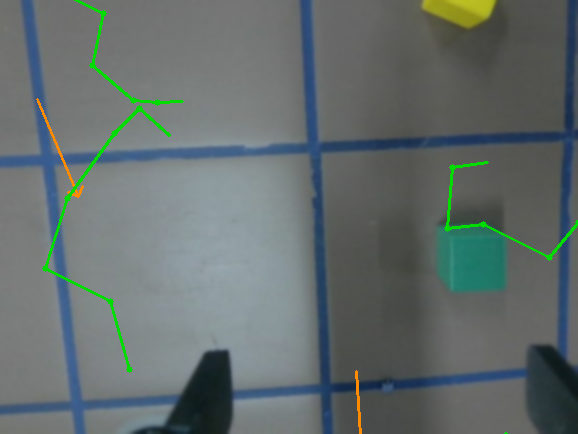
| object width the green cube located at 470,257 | 2.5 inches |
